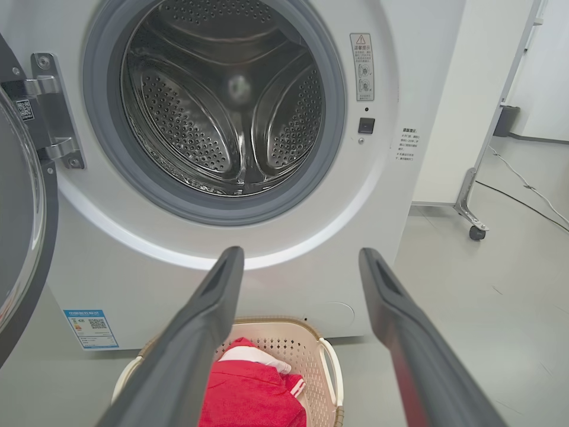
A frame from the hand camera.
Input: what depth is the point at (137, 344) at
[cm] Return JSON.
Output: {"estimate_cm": 54.2}
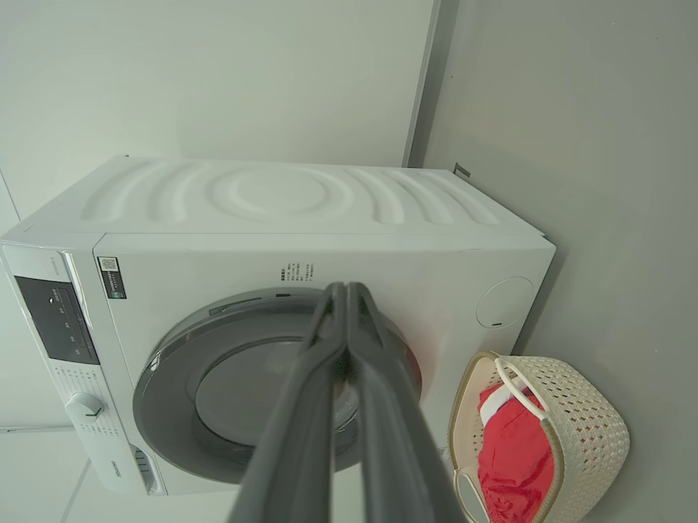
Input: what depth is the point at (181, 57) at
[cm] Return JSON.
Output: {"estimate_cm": 68.5}
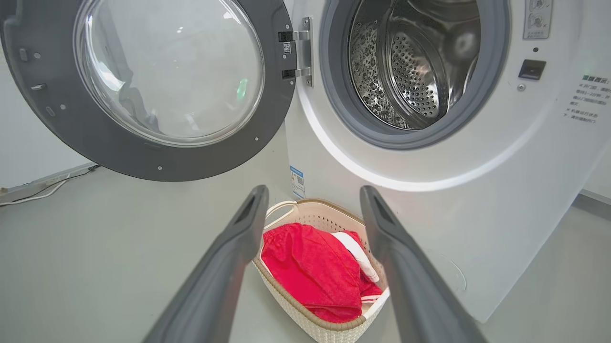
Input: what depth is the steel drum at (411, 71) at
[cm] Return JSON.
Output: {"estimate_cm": 69.5}
